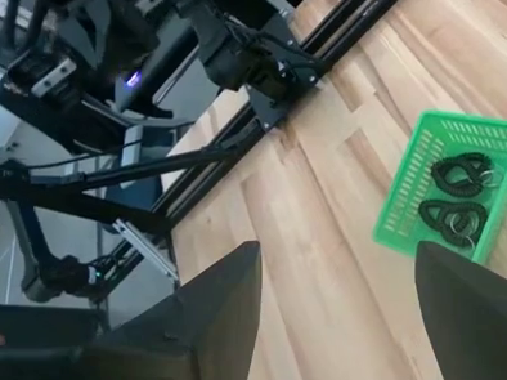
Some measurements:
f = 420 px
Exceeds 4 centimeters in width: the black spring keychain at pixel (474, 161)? Yes.
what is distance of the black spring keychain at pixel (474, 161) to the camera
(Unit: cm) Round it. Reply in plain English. The black spring keychain at pixel (474, 161) sits about 45 centimeters away.
